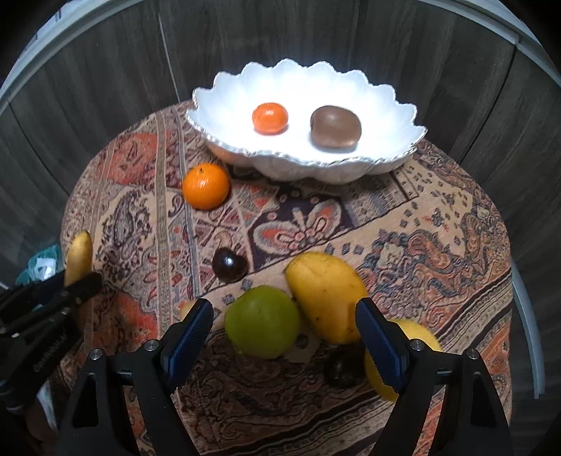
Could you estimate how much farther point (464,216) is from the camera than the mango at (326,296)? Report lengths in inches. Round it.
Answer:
approx. 3 in
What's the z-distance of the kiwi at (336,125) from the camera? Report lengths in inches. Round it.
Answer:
approx. 8 in
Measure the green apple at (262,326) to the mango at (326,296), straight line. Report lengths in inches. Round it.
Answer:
approx. 2 in
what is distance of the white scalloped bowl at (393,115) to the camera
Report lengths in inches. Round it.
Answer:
approx. 9 in
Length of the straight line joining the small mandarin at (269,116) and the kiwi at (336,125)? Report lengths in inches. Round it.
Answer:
approx. 3 in
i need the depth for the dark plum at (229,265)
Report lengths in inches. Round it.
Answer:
approx. 6 in
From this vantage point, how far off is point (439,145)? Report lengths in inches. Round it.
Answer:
approx. 12 in
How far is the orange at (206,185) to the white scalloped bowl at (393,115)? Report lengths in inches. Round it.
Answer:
approx. 10 in
